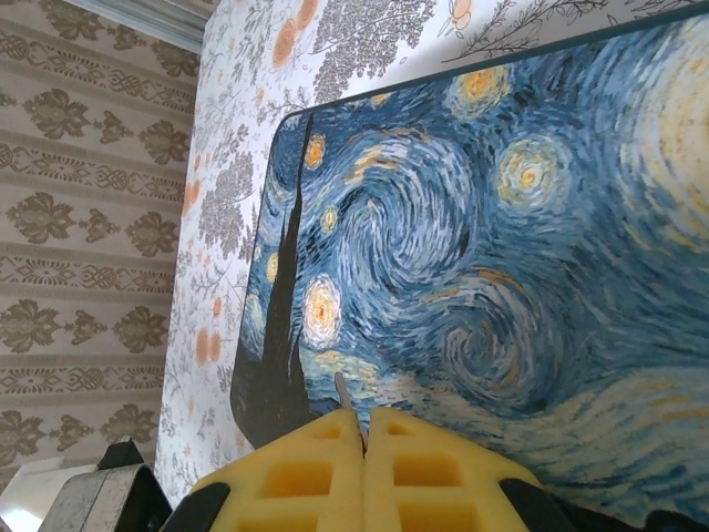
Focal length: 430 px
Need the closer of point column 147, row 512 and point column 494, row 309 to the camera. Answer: Point column 494, row 309
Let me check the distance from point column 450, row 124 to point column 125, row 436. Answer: Roughly 686 mm
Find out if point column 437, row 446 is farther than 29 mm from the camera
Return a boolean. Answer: True
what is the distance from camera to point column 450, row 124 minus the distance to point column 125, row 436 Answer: Roughly -516 mm
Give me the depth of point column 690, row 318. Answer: Roughly 61 mm
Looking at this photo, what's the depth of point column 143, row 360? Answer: Roughly 632 mm
